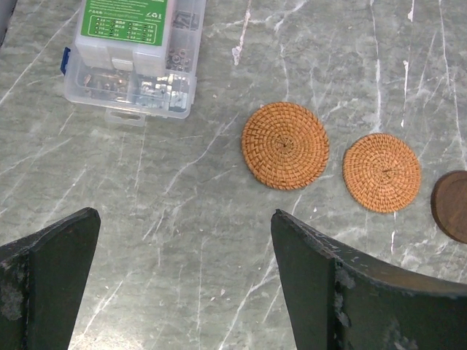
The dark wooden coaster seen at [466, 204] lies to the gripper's right.
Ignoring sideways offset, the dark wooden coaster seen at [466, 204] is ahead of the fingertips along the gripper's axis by 0.139 m.
